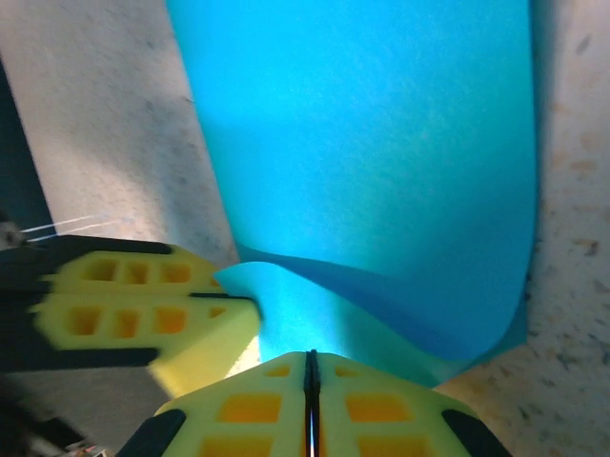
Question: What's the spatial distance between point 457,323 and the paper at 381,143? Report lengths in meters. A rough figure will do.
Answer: About 0.04 meters.

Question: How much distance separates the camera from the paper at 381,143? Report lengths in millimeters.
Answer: About 75 millimeters.

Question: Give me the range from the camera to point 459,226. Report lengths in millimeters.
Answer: About 67 millimeters.

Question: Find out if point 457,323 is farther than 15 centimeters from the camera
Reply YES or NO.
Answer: NO.

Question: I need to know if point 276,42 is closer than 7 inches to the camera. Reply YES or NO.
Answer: YES.

